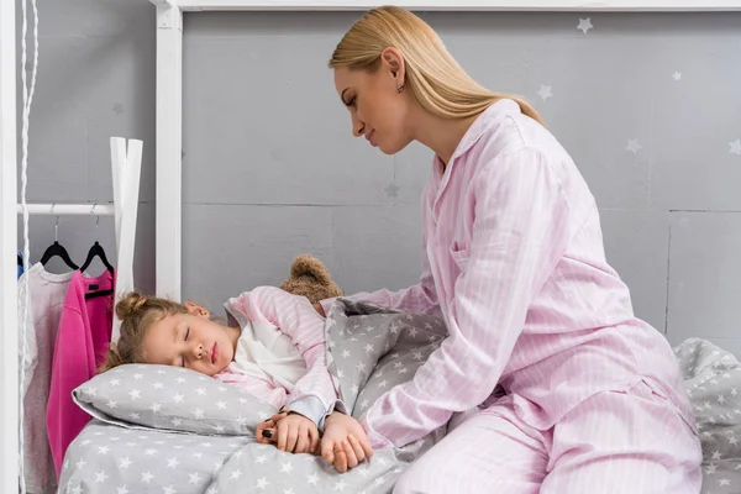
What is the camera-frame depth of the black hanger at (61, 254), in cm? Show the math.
Opposite edges: (53, 241), (78, 269)
True size parallel to the image plane ≈ 8.4 cm
Apparent size = √((78 − 53)² + (269 − 241)²) = 38 px
Focal length ≈ 770 px
Depth = focal length × true size ÷ apparent size = 770 × 8.4 ÷ 38 = 170.2 cm
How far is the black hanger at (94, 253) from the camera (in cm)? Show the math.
Opposite edges: (79, 268), (114, 268)
True size parallel to the image plane ≈ 7.8 cm
Apparent size = 114 − 79 = 35 px
Depth = focal length × true size ÷ apparent size = 770 × 7.8 ÷ 35 = 171.6 cm
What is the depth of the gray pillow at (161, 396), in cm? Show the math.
Opposite edges: (73, 390), (273, 413)
True size parallel to the image plane ≈ 33.8 cm
Apparent size = √((273 − 73)² + (413 − 390)²) = 201 px
Depth = focal length × true size ÷ apparent size = 770 × 33.8 ÷ 201 = 129.5 cm
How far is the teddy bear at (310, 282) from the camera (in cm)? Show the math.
Opposite edges: (290, 268), (341, 293)
True size parallel to the image plane ≈ 13.3 cm
Apparent size = √((341 − 290)² + (293 − 268)²) = 57 px
Depth = focal length × true size ÷ apparent size = 770 × 13.3 ÷ 57 = 179.7 cm
